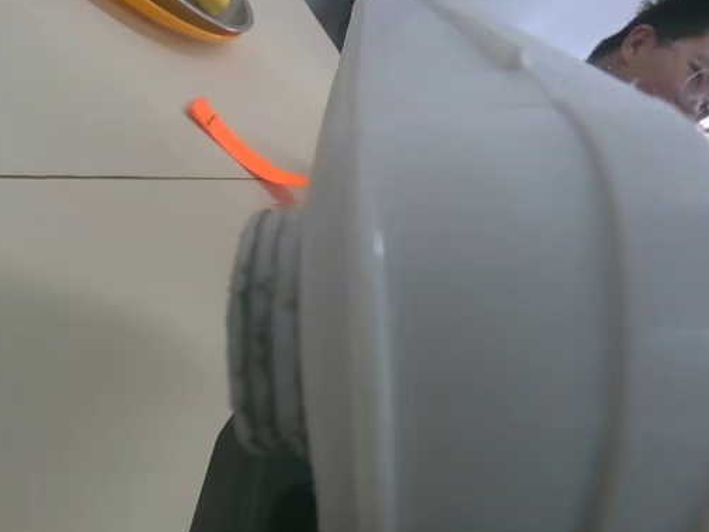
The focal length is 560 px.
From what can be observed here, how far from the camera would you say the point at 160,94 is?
1.219 feet

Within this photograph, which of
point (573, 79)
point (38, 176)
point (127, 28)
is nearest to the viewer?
point (573, 79)

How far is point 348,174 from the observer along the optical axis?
2.16 inches

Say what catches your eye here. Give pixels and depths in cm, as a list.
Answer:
- white box (517,315): 5.1 cm
- person (670,41): 85.0 cm

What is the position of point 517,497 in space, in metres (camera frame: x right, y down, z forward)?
(0.015, 0.022, 0.051)

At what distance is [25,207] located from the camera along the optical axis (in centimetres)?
25.6

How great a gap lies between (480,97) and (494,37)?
0.069 feet

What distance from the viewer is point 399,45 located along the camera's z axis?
0.264ft

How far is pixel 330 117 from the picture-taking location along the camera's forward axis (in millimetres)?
64

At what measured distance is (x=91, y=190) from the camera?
288mm

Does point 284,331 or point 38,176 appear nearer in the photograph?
point 284,331

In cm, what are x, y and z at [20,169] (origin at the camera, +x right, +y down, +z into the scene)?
(-15.9, -4.6, 26.4)

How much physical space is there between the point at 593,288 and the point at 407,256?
1.7 cm

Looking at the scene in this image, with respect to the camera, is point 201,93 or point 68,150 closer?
point 68,150

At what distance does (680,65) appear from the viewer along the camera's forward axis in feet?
2.753

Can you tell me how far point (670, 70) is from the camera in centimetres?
84.3

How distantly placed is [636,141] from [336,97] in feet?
0.112

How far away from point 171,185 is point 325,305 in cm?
30.5
